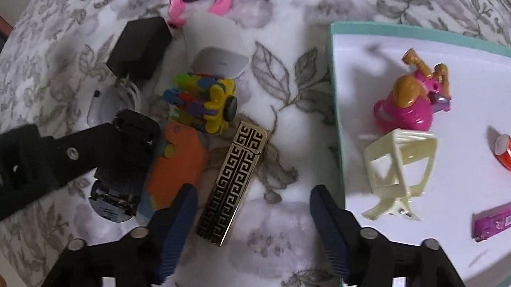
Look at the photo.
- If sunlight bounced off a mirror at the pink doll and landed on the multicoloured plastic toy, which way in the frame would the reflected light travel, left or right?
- left
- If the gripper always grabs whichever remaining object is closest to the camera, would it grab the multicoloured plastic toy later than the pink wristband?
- no
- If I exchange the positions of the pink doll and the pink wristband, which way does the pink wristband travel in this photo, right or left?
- right
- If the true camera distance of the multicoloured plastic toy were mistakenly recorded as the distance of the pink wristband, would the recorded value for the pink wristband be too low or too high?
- too low
